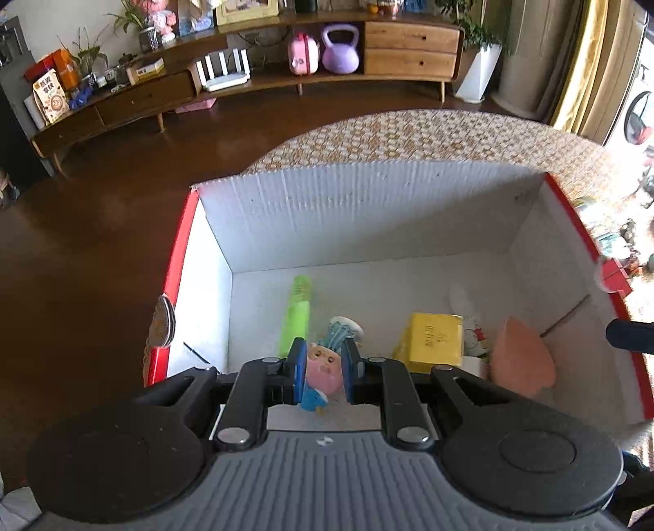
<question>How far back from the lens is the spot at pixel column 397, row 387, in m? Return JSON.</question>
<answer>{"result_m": 0.087}</answer>
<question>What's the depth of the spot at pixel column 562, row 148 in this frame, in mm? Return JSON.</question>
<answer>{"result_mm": 406}</answer>
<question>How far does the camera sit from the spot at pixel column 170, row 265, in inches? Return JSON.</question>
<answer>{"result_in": 6.2}</answer>
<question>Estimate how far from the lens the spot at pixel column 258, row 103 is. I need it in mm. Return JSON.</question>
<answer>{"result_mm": 1479}</answer>
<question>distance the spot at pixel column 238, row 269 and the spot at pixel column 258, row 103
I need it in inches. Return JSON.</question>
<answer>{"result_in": 60.8}</answer>
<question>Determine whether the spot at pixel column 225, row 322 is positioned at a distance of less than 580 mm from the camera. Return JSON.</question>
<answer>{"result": true}</answer>
